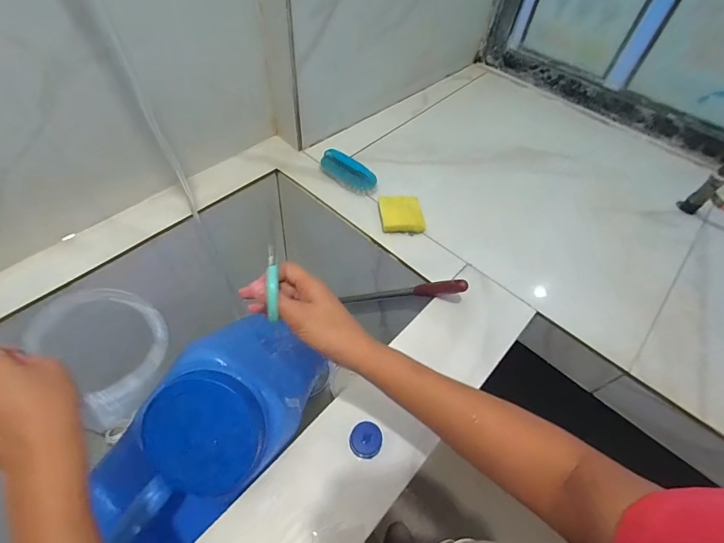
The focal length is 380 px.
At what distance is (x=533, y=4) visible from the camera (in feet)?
2.924

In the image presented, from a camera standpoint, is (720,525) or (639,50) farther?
(639,50)

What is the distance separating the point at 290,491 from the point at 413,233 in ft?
1.381

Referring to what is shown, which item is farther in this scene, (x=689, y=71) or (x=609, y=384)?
(x=689, y=71)

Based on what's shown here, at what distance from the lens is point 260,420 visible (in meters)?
0.393

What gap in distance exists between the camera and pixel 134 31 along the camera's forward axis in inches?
21.73

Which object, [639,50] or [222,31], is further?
[639,50]

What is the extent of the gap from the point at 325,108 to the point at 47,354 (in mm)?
614

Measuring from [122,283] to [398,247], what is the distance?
0.448m

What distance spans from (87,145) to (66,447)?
46.2 centimetres

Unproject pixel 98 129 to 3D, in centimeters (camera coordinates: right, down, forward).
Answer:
(-39.1, -21.0, 56.3)

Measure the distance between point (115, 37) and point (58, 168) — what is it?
0.202 metres

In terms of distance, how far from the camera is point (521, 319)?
0.573 m

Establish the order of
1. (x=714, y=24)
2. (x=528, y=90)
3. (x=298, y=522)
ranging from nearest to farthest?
1. (x=298, y=522)
2. (x=714, y=24)
3. (x=528, y=90)

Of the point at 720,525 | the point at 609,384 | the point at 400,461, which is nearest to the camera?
the point at 720,525

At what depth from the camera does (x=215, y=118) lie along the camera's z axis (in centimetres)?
68.4

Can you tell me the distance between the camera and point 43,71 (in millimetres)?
483

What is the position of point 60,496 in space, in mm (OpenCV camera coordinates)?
(-208, 156, 262)

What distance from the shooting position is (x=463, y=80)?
100.1cm

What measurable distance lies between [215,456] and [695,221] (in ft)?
2.847

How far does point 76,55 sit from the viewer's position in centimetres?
50.3

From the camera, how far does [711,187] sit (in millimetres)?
676

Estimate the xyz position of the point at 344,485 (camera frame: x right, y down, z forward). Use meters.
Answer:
(-0.020, 0.244, 0.431)
